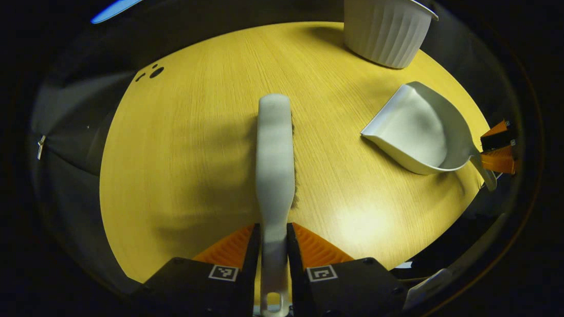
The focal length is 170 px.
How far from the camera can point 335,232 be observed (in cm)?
14.1

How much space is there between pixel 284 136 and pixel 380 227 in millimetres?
148

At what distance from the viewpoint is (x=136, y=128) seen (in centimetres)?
19.9

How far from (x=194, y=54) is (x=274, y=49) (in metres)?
0.187

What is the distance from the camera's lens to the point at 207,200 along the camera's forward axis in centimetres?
16.1

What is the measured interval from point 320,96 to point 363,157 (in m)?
0.106

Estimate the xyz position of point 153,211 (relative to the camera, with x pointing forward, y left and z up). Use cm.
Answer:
(15.6, 16.6, -8.2)

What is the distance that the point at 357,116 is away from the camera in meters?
0.187

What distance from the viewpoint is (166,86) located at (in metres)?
0.227

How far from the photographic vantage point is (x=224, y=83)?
0.216m

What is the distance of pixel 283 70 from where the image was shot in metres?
0.219

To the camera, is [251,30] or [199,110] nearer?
[199,110]

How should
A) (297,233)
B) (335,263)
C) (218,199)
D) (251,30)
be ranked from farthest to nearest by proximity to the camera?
(251,30), (218,199), (297,233), (335,263)

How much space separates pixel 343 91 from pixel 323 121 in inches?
2.75

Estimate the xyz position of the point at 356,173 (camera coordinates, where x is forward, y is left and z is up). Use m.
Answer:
(0.161, -0.079, -0.019)

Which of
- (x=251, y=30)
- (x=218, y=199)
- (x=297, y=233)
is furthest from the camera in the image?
(x=251, y=30)

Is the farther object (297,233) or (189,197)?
(189,197)

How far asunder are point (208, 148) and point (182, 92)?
0.458 ft

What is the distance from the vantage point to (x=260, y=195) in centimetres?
11.4

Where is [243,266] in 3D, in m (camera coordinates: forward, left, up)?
(0.071, 0.020, -0.068)

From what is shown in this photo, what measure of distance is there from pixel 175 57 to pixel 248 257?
46.5cm

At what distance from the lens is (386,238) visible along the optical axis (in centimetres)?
13.3
